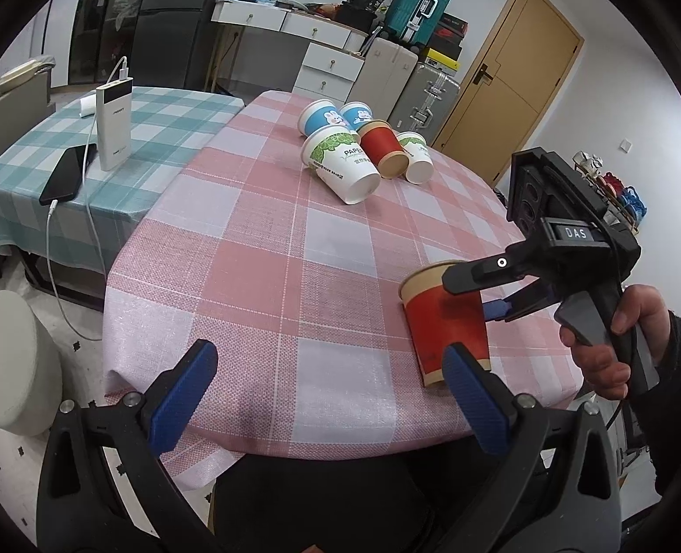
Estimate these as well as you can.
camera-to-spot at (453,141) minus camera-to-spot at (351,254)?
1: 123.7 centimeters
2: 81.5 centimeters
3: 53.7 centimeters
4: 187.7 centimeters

4

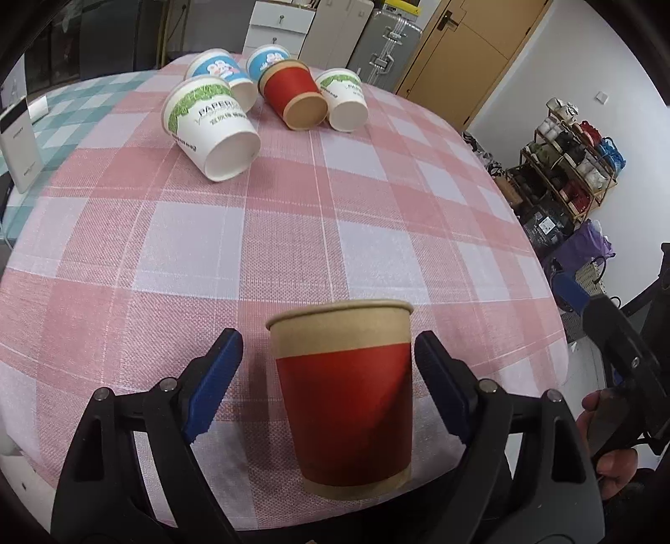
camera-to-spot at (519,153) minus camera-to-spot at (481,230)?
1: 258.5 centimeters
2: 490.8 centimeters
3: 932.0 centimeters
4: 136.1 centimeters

4

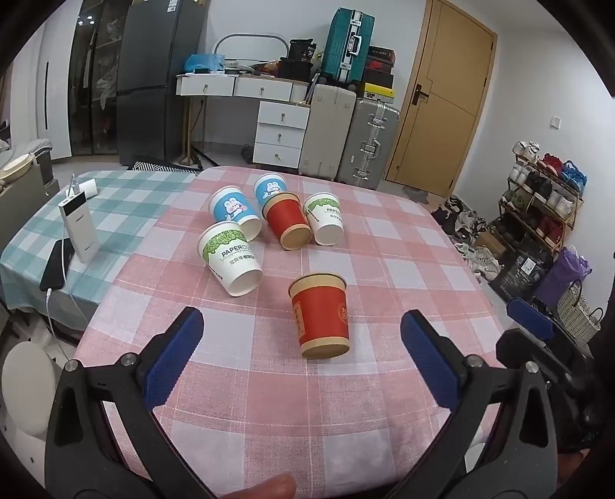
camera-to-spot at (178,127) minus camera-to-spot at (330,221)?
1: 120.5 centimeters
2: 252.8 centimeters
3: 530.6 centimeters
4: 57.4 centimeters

1

